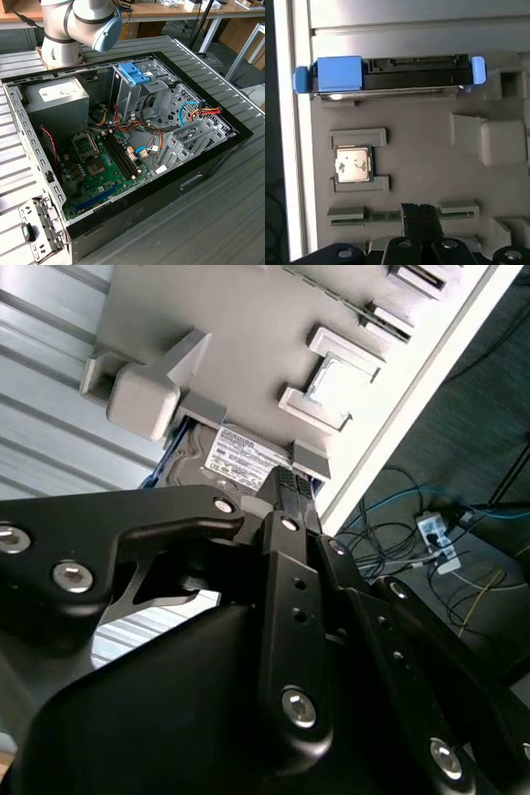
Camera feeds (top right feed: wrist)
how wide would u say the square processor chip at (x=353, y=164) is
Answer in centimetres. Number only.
3.7
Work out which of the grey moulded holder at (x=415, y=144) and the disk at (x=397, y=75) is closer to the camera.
disk
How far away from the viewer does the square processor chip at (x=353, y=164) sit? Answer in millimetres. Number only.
354
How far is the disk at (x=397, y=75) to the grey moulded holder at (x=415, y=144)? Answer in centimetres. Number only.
16.3
